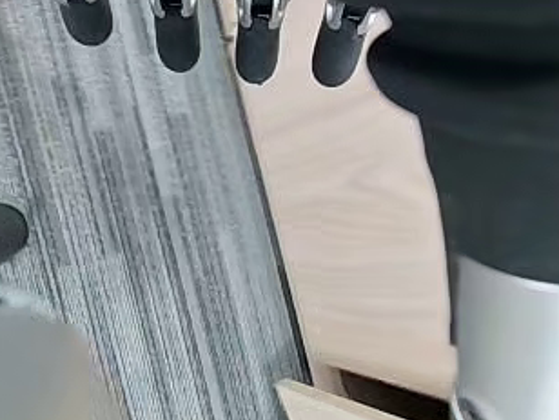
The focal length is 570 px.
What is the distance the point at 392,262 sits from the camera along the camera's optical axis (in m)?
0.546

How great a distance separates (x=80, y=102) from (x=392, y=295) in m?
0.380

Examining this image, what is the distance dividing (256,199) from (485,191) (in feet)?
2.102

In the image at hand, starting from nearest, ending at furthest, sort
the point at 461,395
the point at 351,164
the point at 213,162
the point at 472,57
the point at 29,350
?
the point at 472,57, the point at 461,395, the point at 29,350, the point at 351,164, the point at 213,162

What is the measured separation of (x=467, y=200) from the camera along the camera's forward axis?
0.230 ft

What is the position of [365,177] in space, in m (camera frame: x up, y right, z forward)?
(0.031, 0.080, 0.548)

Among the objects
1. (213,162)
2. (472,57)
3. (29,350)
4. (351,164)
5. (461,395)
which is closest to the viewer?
(472,57)

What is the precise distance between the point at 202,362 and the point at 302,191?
0.761 feet

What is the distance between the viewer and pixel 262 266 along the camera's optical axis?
706 mm

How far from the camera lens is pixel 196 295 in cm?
65.9

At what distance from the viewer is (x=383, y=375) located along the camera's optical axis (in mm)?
606

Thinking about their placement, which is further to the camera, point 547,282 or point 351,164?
point 351,164

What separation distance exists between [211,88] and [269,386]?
0.373 meters

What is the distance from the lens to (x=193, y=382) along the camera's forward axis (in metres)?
0.654

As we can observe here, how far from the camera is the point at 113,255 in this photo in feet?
1.999

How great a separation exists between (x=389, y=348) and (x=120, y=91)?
39.5 centimetres

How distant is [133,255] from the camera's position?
2.036ft

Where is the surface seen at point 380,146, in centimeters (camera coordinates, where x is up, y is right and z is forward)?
(5.7, 8.9, 52.1)

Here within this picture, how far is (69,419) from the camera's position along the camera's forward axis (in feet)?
0.442

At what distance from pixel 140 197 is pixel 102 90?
125mm

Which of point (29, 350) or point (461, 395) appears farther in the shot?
point (29, 350)

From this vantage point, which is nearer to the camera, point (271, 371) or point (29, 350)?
point (29, 350)

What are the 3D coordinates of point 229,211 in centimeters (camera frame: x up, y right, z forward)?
(-0.2, -6.1, 68.5)
